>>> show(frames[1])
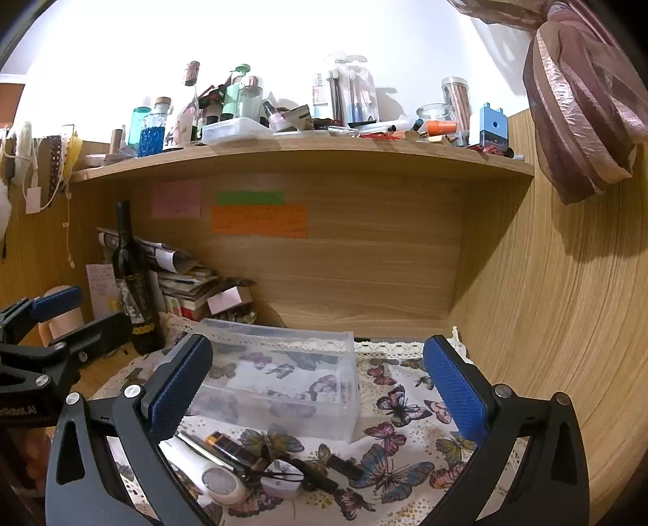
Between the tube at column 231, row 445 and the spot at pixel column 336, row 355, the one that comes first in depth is the tube at column 231, row 445.
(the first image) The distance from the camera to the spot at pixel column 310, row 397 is 0.336 metres.
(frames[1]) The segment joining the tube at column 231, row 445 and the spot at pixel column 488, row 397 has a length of 0.284 metres.
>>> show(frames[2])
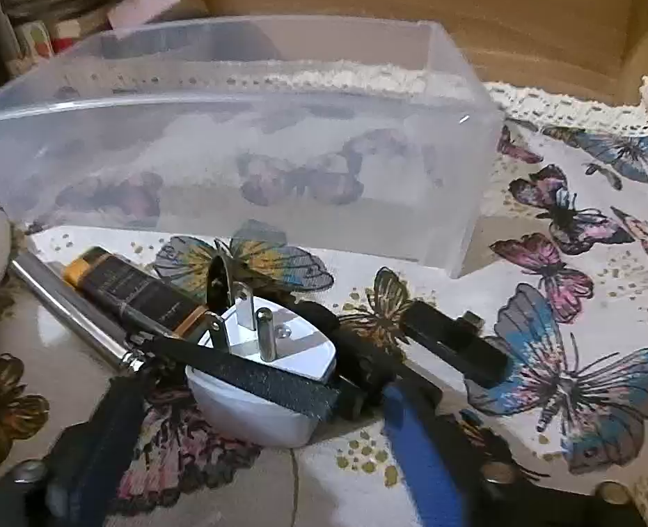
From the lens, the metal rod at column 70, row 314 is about 0.150 metres away.
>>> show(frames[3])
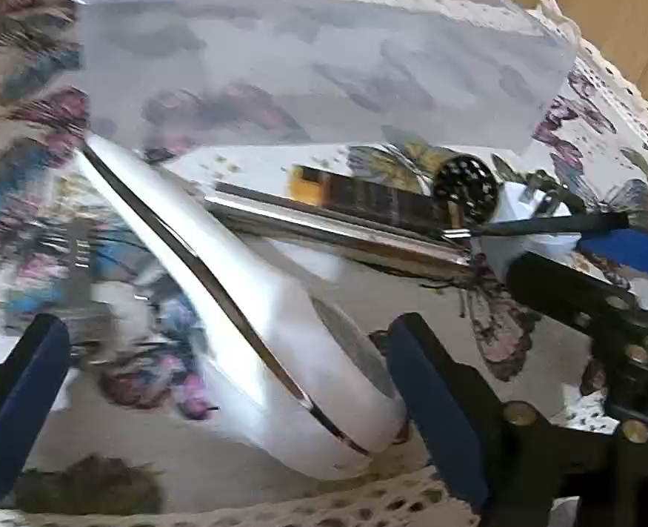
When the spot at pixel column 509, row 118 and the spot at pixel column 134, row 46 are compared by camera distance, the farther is the spot at pixel column 509, row 118.
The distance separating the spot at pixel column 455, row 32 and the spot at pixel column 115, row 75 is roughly 0.147 metres.
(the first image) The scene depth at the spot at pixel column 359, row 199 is 0.458 metres.
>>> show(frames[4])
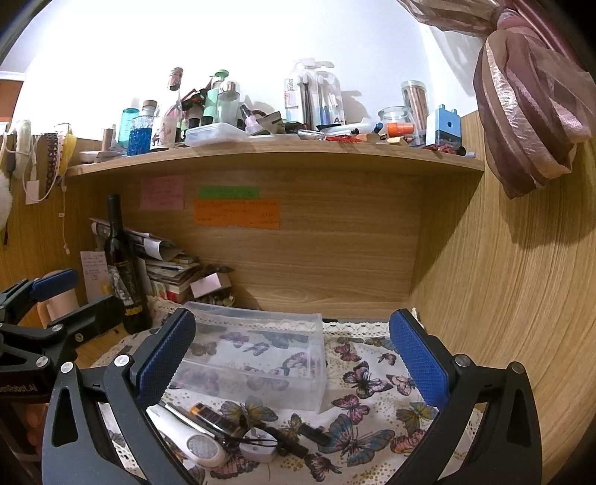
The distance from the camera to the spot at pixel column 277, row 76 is 0.421 metres.
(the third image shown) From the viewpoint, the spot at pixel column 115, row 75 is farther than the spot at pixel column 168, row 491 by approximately 0.041 metres.
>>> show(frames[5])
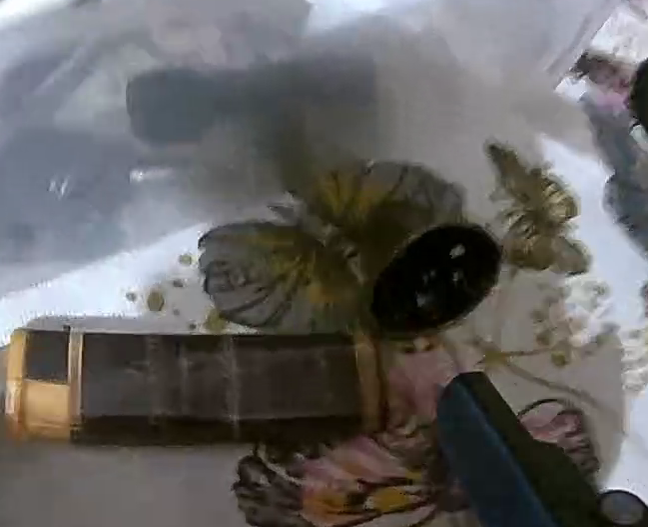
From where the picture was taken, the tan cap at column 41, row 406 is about 0.104 metres away.
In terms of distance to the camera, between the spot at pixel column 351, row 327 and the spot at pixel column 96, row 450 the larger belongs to the spot at pixel column 351, row 327.
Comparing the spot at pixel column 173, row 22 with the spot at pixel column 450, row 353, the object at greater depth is the spot at pixel column 450, row 353.
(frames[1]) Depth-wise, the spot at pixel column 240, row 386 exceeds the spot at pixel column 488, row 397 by 0.286 metres.
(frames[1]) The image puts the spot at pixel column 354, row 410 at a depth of 0.237 metres.
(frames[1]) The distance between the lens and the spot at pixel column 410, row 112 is 0.415 metres.
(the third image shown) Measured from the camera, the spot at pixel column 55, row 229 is 0.143 metres away.
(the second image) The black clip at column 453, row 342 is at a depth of 0.155 metres.
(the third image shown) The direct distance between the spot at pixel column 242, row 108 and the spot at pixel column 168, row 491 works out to 0.147 metres.
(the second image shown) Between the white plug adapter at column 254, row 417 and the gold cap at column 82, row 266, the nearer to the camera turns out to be the white plug adapter.
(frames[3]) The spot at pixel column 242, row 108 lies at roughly 0.180 metres from the camera.
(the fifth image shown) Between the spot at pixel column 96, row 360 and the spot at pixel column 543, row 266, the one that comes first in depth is the spot at pixel column 96, row 360.
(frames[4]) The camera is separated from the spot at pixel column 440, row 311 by 0.343 metres.
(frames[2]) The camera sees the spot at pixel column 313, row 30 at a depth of 0.265 metres.
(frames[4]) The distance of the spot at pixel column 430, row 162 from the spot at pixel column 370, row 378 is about 0.338 metres.
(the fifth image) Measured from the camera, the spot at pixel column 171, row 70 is 0.086 metres away.
